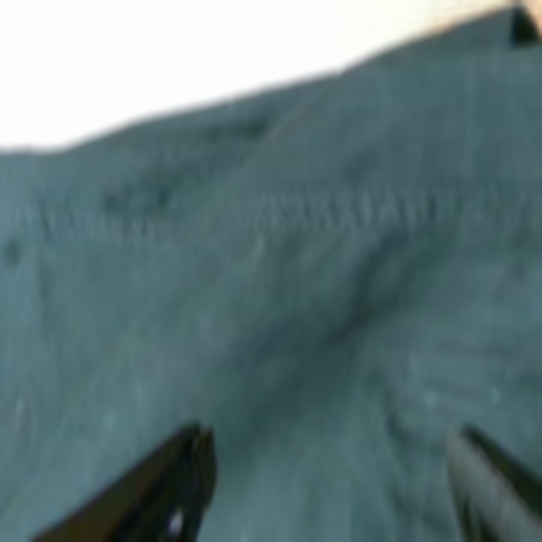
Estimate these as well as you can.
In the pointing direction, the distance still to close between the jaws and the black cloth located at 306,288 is 0.083m.
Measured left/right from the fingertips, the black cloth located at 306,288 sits 0.009m to the left.
